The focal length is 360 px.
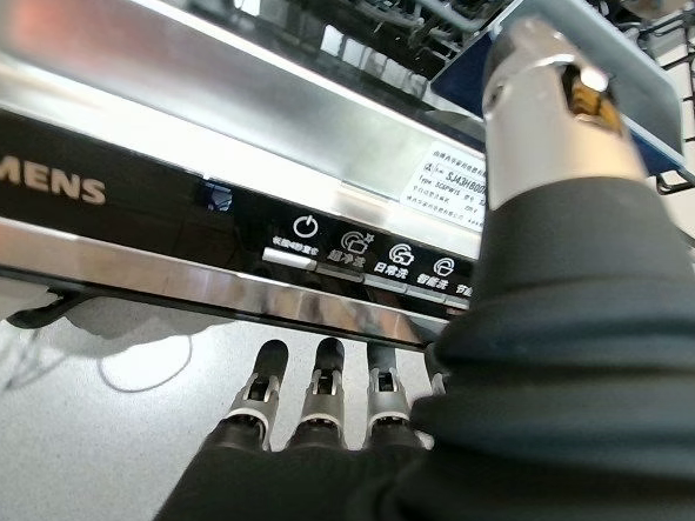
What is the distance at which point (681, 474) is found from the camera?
0.039m

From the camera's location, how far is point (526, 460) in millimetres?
44

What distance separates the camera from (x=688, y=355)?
4.3 centimetres

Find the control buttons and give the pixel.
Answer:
[386,284]

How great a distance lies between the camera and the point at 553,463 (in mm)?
43
